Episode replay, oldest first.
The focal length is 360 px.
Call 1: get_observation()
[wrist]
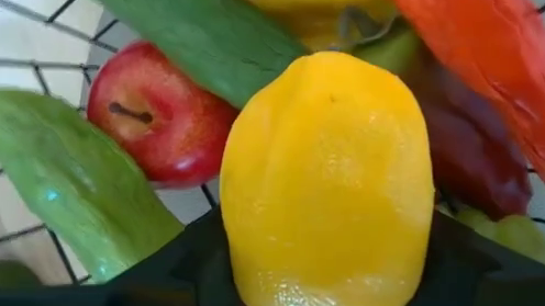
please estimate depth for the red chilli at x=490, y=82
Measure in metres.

About 0.103 meters.

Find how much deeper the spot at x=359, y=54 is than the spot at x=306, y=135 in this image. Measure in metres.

About 0.056 meters.

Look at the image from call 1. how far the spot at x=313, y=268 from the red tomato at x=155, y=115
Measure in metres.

About 0.114 meters.

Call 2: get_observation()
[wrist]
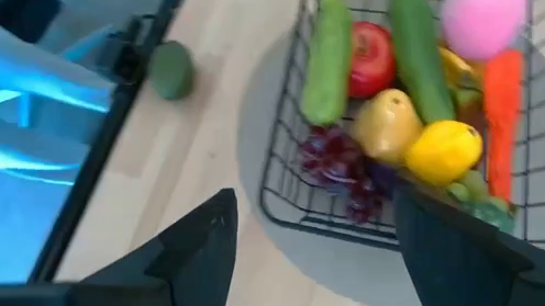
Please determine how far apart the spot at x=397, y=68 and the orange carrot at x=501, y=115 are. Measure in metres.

About 0.106 meters.

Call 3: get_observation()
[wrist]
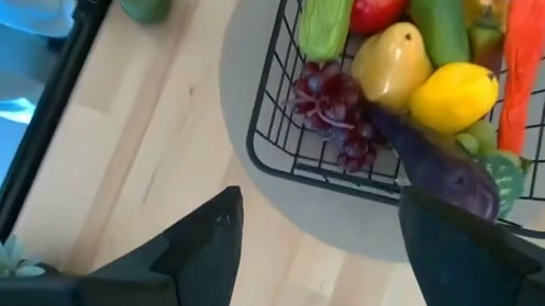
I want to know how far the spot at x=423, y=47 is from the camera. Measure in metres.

About 0.288 meters.

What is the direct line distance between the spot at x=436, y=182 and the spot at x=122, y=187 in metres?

About 0.304 meters.

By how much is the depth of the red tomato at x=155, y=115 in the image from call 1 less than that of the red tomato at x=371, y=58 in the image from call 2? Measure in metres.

0.195 meters.

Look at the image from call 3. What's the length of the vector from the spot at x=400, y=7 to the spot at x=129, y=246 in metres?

About 0.349 meters.

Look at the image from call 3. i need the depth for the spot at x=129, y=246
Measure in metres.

About 0.362 meters.

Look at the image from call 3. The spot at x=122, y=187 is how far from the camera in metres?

About 0.372 meters.

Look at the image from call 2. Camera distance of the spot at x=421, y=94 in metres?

About 0.332 meters.

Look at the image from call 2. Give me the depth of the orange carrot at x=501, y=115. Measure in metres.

About 0.303 meters.

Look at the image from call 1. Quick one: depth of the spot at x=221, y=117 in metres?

About 0.161 meters.

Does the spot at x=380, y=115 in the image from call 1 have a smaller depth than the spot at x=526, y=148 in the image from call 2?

Yep.

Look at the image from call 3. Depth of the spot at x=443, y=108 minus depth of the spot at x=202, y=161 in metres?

About -0.102 meters.

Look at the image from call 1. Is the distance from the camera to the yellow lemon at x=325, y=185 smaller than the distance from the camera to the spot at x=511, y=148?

Yep.

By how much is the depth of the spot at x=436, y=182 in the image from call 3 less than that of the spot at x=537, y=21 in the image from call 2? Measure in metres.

0.207 meters.

